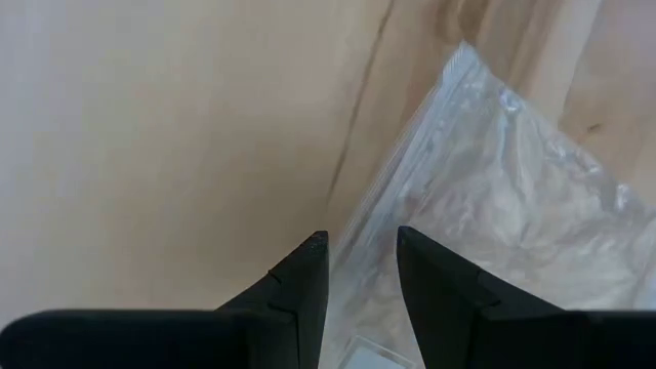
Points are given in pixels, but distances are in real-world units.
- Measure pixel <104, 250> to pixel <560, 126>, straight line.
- 17.9 cm.
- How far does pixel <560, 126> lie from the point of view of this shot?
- 13.8 cm.
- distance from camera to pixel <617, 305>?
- 15.6 cm.
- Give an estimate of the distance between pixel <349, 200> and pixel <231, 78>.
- 5.8 cm.
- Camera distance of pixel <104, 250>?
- 10.8 cm.
